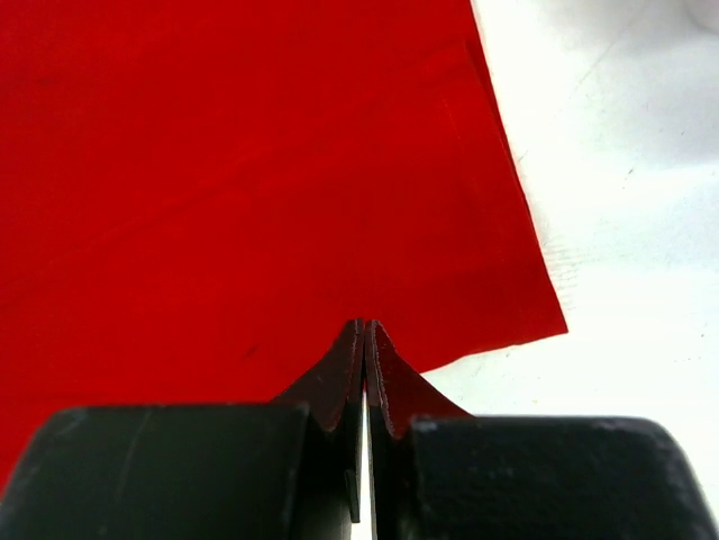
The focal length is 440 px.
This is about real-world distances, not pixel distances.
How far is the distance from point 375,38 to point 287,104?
0.045m

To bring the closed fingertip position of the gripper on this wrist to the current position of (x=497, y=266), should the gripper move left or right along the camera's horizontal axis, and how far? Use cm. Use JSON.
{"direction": "right", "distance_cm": 5.8}

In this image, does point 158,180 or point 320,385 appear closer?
point 320,385

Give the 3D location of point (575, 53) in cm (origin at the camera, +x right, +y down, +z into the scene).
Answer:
(8.2, -8.8, 17.2)

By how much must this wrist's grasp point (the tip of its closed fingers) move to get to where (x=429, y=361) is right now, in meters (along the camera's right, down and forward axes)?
(0.030, 0.022, 0.061)

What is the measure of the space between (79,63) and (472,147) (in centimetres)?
17.6

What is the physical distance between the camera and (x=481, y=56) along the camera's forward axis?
176mm

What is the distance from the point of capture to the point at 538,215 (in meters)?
0.189

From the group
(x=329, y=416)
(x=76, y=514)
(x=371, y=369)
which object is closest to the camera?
(x=76, y=514)

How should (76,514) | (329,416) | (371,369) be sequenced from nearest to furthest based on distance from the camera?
(76,514), (329,416), (371,369)

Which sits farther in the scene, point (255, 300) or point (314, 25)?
point (255, 300)

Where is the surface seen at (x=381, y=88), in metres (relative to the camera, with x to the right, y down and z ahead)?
(0.005, -0.078, 0.182)

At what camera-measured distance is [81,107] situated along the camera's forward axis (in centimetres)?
19.8

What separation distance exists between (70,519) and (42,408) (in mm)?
274

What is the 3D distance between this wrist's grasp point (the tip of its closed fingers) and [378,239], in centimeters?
6.0

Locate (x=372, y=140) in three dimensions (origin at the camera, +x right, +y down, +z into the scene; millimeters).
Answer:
(2, -58, 188)

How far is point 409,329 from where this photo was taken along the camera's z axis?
0.679 feet

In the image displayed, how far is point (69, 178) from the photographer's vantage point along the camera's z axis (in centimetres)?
20.7

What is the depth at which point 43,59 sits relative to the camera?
0.194m

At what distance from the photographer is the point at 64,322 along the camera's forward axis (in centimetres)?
22.7

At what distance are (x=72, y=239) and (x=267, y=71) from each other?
127mm

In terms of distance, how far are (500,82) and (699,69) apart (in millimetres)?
75

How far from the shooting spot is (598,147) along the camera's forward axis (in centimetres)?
18.0

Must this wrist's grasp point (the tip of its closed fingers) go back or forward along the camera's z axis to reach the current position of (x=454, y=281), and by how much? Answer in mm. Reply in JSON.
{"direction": "forward", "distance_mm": 50}

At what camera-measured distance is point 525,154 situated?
184 millimetres

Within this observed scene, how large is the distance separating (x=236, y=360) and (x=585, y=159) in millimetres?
185

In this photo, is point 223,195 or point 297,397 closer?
point 297,397
